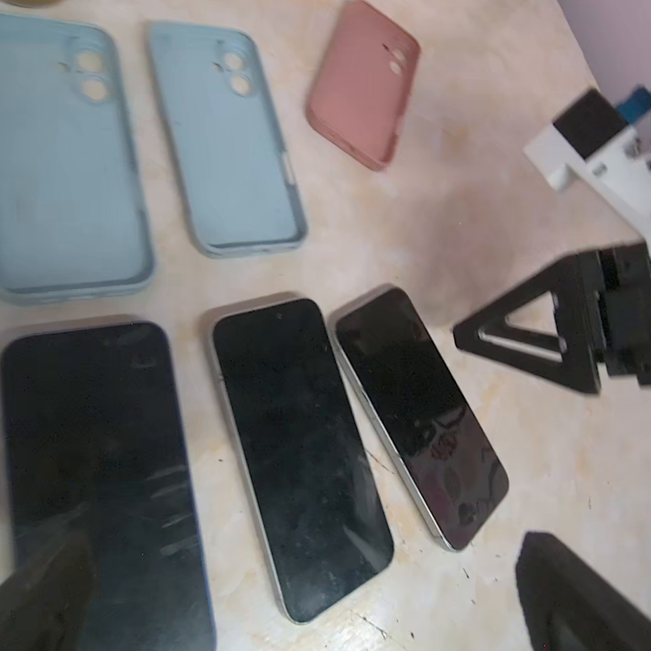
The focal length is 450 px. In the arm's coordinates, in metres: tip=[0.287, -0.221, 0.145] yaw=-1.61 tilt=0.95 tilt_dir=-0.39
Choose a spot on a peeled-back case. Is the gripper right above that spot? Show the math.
Peeled-back case: pixel (211, 87)
Going straight down, the gripper lands at: (172, 539)
Error right in the picture ~ -0.001 m
Error up in the picture ~ 0.249 m
Picture right, in the arm's axes = (cos(yaw), sin(yaw)) = (cos(-1.61), sin(-1.61)) = (-0.039, -0.999)
Picture up, in the arm's axes = (-sin(yaw), cos(yaw)) = (0.999, -0.039)
Move = error right * picture right + error up * picture up = -0.001 * (-0.039, -0.999) + 0.249 * (0.999, -0.039) = (0.249, -0.009) m
Goal = tip + move = (0.287, -0.221) + (0.249, -0.009) = (0.536, -0.230) m
Length of the move = sqrt(0.249**2 + (-0.009)**2) = 0.249 m
Lined up (within 0.02 m)? 0.249 >= 0.02, so no
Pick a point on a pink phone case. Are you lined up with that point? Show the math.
Pink phone case: pixel (359, 93)
Going straight down, the gripper lands at: (172, 539)
Error right in the picture ~ 0.116 m
Error up in the picture ~ 0.297 m
Picture right, in the arm's axes = (cos(yaw), sin(yaw)) = (cos(-1.61), sin(-1.61)) = (-0.039, -0.999)
Picture up, in the arm's axes = (-sin(yaw), cos(yaw)) = (0.999, -0.039)
Move = error right * picture right + error up * picture up = 0.116 * (-0.039, -0.999) + 0.297 * (0.999, -0.039) = (0.292, -0.127) m
Goal = tip + move = (0.287, -0.221) + (0.292, -0.127) = (0.579, -0.348) m
Length of the move = sqrt(0.292**2 + (-0.127)**2) = 0.318 m
Lined up (within 0.02 m)? 0.318 >= 0.02, so no
